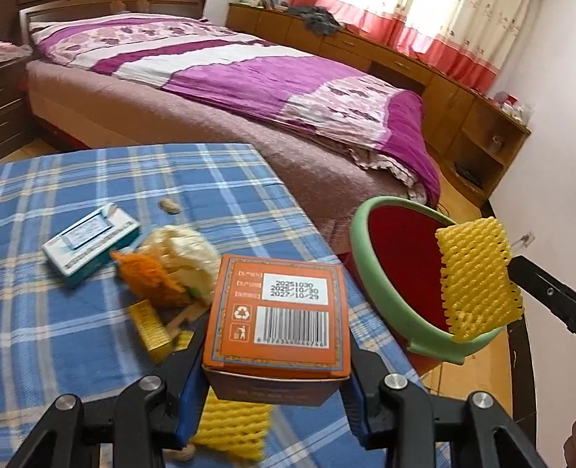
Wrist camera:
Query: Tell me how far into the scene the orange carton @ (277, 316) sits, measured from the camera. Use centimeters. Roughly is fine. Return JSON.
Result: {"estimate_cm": 9}
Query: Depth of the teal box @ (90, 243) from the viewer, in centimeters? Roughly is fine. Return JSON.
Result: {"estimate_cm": 23}
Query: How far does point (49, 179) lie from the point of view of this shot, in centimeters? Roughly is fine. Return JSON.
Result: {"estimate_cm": 29}
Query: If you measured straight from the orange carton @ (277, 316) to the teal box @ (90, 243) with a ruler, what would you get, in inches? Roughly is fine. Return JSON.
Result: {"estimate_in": 9}
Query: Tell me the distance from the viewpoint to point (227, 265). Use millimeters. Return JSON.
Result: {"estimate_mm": 100}
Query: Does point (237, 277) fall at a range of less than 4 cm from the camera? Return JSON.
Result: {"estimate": false}
